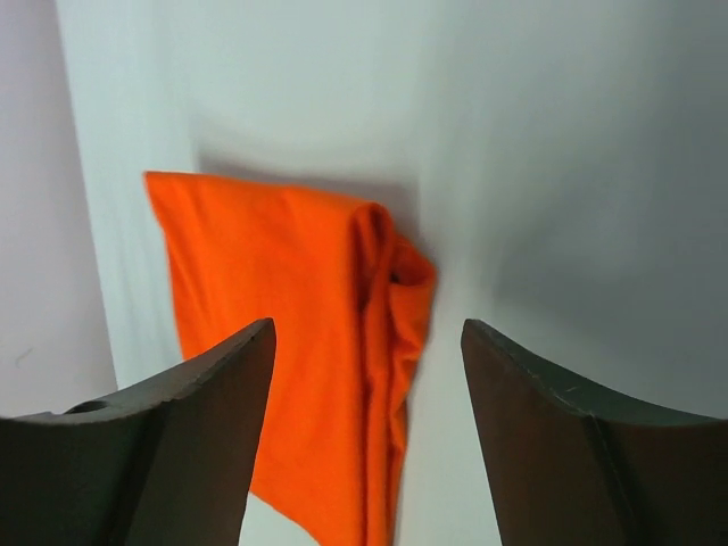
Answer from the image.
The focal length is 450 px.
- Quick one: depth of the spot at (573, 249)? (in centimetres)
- Roughly 16.0 centimetres.
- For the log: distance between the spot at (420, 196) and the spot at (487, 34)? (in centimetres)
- I'd say 7.2 centimetres.
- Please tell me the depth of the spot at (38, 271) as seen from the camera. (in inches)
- Depth: 26.7 inches.
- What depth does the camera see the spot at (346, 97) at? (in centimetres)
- I'd say 23.5 centimetres.
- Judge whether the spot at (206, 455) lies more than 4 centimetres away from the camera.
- yes
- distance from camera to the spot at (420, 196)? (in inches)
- Estimated at 8.2 inches.
